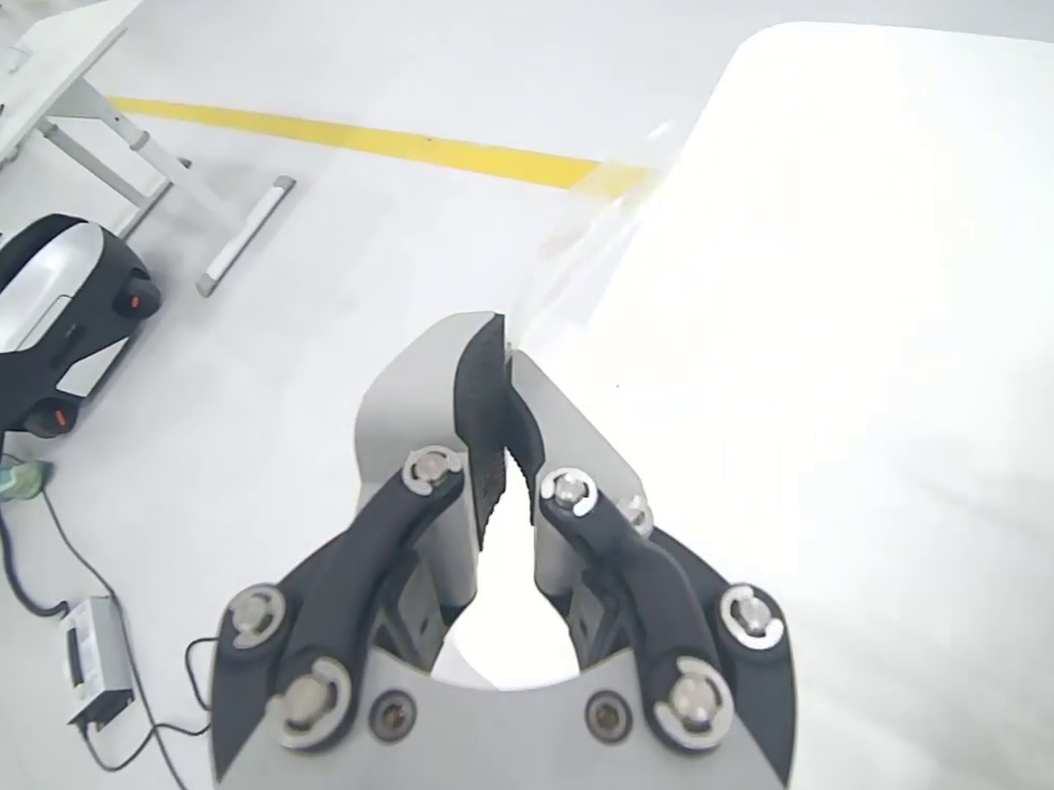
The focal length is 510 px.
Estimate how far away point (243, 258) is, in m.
1.604
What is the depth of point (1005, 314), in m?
0.292
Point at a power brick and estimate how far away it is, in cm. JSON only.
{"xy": [95, 660], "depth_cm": 104.2}
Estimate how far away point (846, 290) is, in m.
0.332
